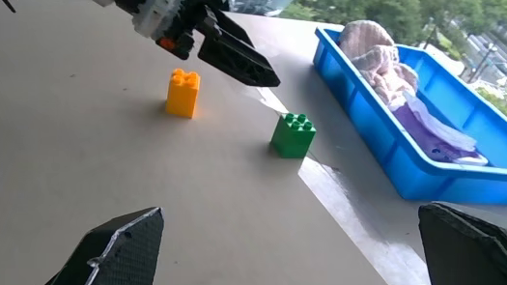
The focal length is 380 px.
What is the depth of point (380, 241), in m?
0.361
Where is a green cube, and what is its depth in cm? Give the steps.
Position in the image: (295, 132)
Edges: (286, 157), (301, 114)
Size in pixels = sqrt((301 - 286)^2 + (157 - 114)^2) = 46 px
Physical size ≈ 5.1 cm
Distance = focal length * physical size / size in pixels = 380 * 5.1 / 46 = 42.1 cm
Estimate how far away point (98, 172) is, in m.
0.317
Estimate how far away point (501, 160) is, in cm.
55.8
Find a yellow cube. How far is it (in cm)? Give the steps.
Position in the image: (183, 93)
Edges: (178, 115), (186, 73)
Size in pixels = sqrt((186 - 178)^2 + (115 - 73)^2) = 43 px
Physical size ≈ 4.7 cm
Distance = focal length * physical size / size in pixels = 380 * 4.7 / 43 = 41.5 cm
